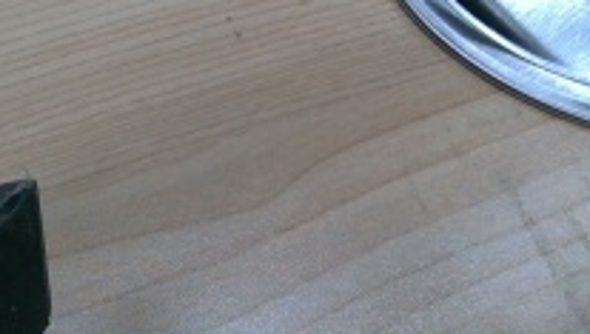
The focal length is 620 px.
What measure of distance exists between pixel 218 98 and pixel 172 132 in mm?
14

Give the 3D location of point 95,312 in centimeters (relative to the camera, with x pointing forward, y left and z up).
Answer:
(12.1, 4.0, -2.9)

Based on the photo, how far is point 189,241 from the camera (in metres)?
0.128

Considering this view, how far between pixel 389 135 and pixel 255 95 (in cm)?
3.2

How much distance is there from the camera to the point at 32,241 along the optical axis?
8.6 centimetres

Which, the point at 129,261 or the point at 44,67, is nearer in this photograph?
the point at 129,261

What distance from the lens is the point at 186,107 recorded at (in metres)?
0.144

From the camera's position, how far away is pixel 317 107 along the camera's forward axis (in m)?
0.143

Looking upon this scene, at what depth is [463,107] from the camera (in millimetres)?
143

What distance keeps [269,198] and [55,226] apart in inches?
1.83

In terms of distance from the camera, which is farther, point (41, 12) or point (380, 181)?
point (41, 12)

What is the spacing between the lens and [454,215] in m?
0.131

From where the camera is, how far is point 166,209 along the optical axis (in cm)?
13.2

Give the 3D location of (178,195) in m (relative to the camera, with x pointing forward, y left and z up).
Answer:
(0.133, 0.025, -0.006)

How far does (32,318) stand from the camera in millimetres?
86

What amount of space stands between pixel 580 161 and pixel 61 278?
0.112 m

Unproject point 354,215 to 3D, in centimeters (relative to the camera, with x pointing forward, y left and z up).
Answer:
(13.1, -1.2, -1.0)

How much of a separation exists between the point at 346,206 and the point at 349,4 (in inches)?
2.19

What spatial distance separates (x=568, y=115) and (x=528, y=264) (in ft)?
0.122

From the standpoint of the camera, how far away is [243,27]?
155mm

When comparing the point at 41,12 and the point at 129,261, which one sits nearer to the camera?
the point at 129,261
